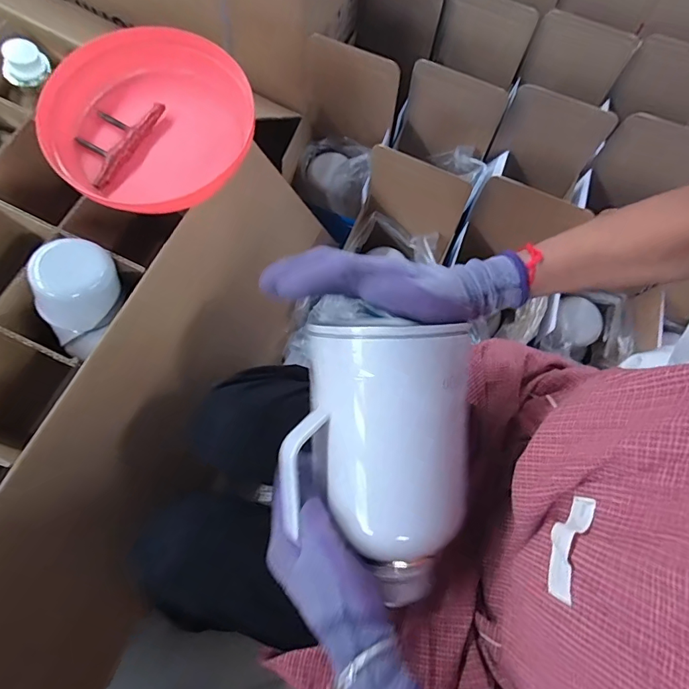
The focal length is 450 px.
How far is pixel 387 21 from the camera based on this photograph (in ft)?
2.310

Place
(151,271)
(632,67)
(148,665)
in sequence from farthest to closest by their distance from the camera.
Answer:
(148,665) > (632,67) > (151,271)

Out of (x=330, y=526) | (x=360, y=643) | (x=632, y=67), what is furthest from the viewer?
(x=632, y=67)

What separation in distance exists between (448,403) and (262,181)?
415mm

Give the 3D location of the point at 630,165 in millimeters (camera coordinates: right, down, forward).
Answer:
(416, -260, 649)

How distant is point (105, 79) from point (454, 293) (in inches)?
19.46

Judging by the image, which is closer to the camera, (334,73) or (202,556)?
(202,556)

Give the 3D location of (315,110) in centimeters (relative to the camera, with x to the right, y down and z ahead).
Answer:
(-4.7, -37.8, 72.2)

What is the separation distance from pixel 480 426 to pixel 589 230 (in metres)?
0.194

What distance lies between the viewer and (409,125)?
695 millimetres

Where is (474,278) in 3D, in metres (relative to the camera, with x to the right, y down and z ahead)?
(0.100, -0.050, 0.342)

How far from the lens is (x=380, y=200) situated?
0.651m

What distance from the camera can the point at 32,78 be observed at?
1.847 ft

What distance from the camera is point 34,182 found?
0.557m

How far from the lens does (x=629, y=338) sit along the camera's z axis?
1.981ft

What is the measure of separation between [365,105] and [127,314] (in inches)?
17.43

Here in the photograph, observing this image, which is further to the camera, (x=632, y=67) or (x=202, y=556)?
(x=632, y=67)

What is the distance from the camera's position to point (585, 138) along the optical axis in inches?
24.33

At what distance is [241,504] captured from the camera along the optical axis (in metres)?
0.471

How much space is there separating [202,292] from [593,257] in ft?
1.462

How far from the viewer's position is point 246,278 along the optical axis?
623 mm

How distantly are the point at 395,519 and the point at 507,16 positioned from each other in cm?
69.2

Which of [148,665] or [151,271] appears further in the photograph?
[148,665]
